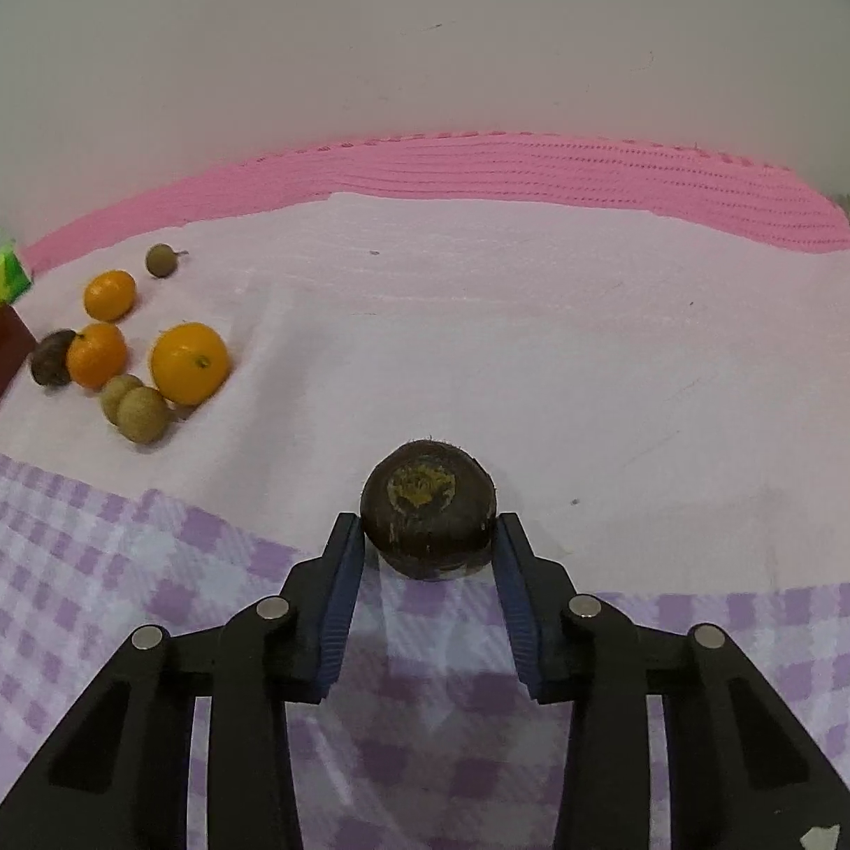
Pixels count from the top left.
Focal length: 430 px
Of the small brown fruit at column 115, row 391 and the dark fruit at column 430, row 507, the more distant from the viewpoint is the small brown fruit.
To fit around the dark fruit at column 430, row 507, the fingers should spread 37 mm.
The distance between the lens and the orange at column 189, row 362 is 152 mm.
